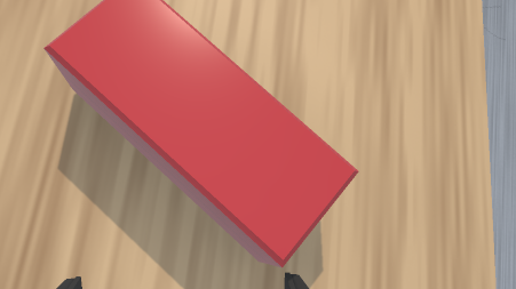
[request] What lateral correction lines the TCP up with the block?
[reply] Right by 0.6 centimeters
[request] Quick check: fingertips to the spot at pixel (126, 287), along the approach axis, how far?
[reply] 0.9 centimeters
[request] What's the left/right, up/down, in/out move that gets the jaws onto the spot at pixel (137, 208)?
[reply] Left by 1.6 centimeters / up by 1.6 centimeters / forward by 2.0 centimeters
[request] From the gripper's perspective, how far above or below its aim is the block?
[reply] Up by 4.7 centimeters
[request] Quick one: lateral offset from the jaws to the spot at pixel (126, 287)?
[reply] Left by 1.9 centimeters
